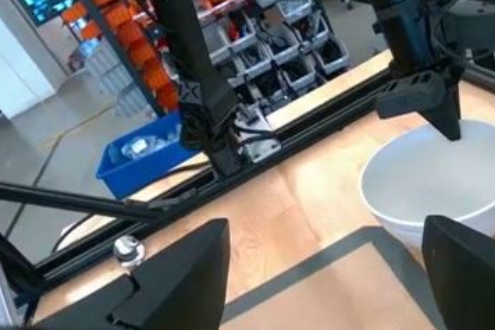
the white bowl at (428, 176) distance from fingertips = 397 millimeters
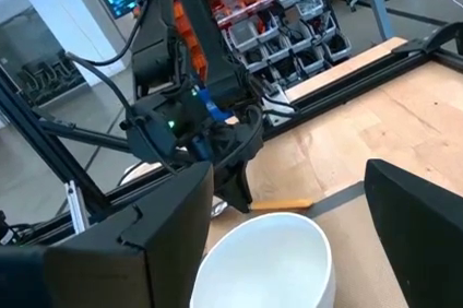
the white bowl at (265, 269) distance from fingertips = 342 millimeters
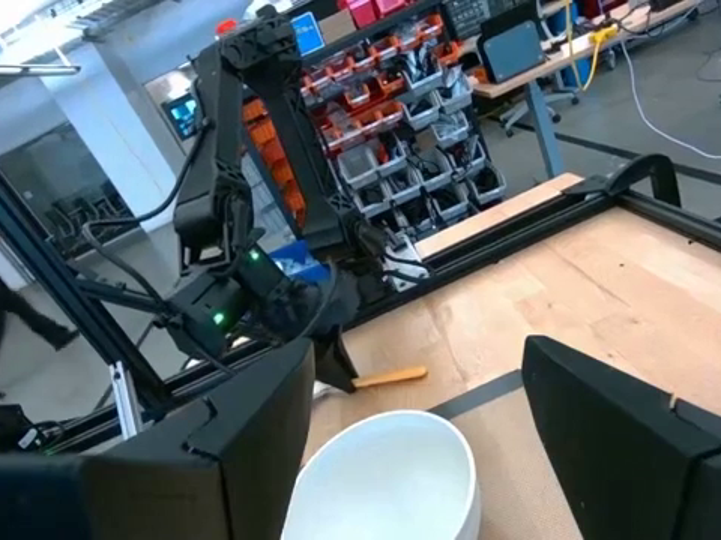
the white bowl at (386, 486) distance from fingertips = 342 millimeters
